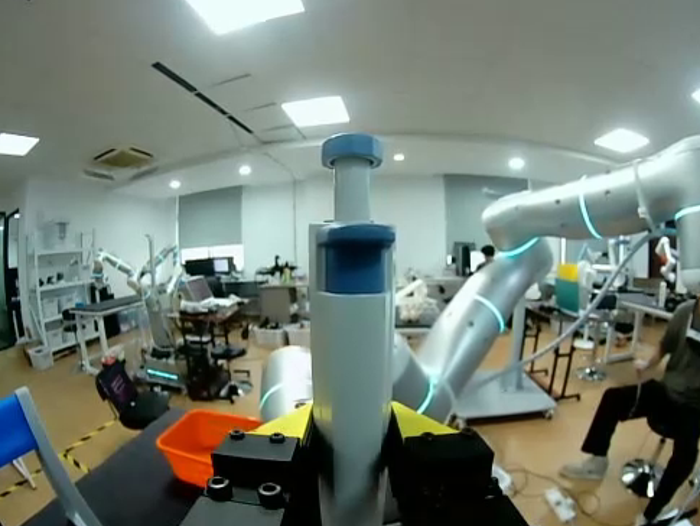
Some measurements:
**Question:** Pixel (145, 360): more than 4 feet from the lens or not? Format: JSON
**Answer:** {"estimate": true}

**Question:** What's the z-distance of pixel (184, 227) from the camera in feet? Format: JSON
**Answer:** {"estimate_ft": 18.2}

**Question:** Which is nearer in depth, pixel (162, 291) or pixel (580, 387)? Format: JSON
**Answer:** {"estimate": "pixel (580, 387)"}

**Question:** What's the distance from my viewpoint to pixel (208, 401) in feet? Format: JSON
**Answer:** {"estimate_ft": 7.1}

